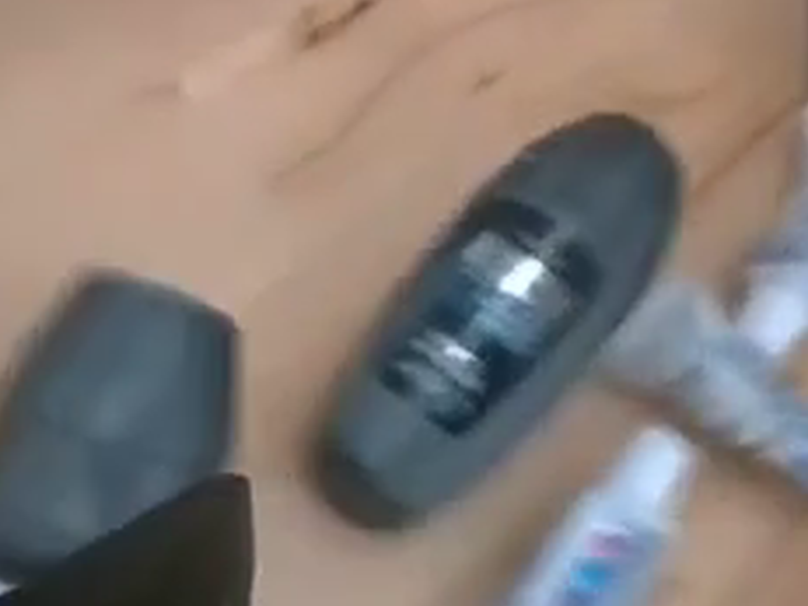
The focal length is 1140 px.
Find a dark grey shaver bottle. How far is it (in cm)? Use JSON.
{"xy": [494, 327], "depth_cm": 23.5}
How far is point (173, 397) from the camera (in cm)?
19.4
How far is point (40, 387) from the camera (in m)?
0.19
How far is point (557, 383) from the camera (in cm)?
24.3
